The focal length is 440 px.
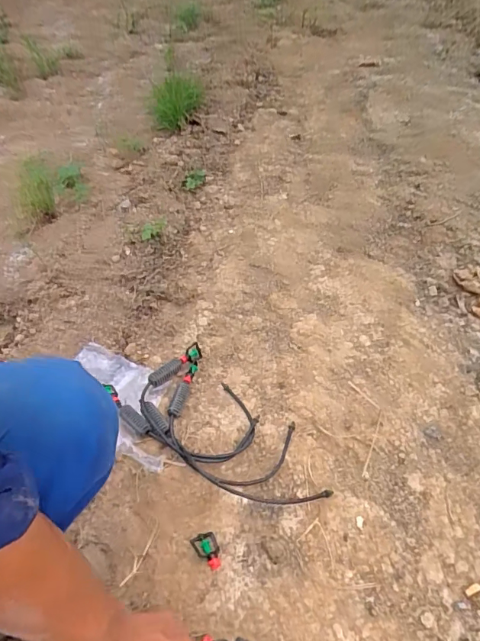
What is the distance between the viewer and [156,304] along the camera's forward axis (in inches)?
37.68

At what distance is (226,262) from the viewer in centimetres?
107.6

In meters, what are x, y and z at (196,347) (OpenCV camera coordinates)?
(-0.084, 0.052, 0.854)

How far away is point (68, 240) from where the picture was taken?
112.5cm

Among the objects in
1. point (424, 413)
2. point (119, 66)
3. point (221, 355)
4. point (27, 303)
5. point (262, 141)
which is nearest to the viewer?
point (424, 413)

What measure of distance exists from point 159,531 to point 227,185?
100.3cm

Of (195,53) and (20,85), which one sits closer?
(20,85)

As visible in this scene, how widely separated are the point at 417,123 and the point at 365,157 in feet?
1.20

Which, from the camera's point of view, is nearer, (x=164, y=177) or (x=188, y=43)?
(x=164, y=177)

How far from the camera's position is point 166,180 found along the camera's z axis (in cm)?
128.0

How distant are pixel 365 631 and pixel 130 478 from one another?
0.38 m

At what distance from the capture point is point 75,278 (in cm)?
100.5

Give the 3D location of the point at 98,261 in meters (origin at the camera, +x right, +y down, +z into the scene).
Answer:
(-0.331, -0.138, 1.033)

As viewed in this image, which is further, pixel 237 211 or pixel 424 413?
pixel 237 211

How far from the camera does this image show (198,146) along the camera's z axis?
1.46 m

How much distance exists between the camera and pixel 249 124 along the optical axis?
1.67m

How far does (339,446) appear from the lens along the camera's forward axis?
2.375ft

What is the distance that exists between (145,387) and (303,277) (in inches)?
17.93

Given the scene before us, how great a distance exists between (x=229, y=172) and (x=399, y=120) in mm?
880

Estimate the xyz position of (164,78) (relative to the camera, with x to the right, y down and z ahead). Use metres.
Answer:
(-0.345, -1.105, 2.024)

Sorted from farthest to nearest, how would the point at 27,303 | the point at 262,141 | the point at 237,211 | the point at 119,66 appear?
the point at 119,66 > the point at 262,141 > the point at 237,211 > the point at 27,303

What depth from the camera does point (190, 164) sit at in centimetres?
136.8

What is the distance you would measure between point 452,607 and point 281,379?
1.349 feet
